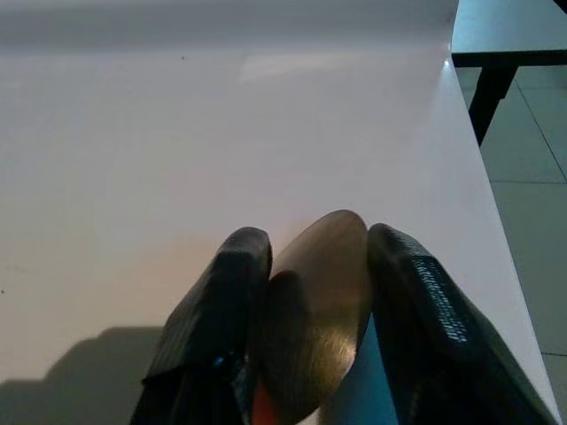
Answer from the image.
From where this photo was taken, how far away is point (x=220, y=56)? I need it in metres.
around 0.216 metres

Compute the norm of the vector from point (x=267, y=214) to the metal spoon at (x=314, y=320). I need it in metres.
around 0.061 metres

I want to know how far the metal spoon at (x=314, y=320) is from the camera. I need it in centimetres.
around 8.5 centimetres

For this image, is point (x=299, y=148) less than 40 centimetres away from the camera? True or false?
true

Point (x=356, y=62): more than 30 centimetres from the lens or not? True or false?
false

